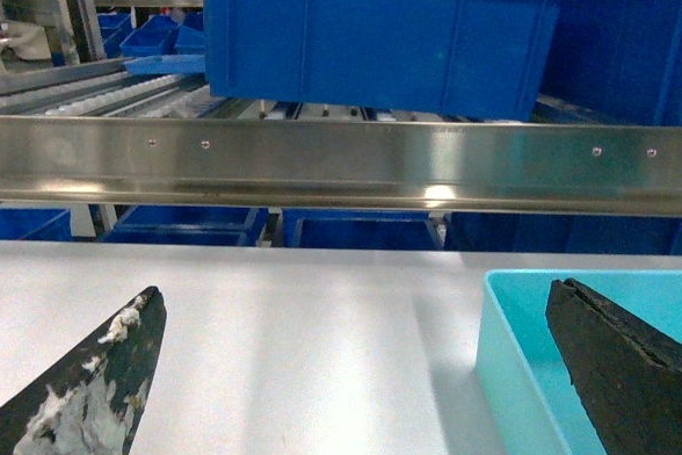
What two moves in the plane normal to the approach direction would put the TCP in line with the light turquoise rectangular plastic tub? (Unit: centimeters)
Answer:
12.6 centimetres right, 18.9 centimetres down
Quick check: fingertips to the light turquoise rectangular plastic tub, along the approach axis, how far? (Unit: centimeters)
Answer:
about 9.5 centimetres
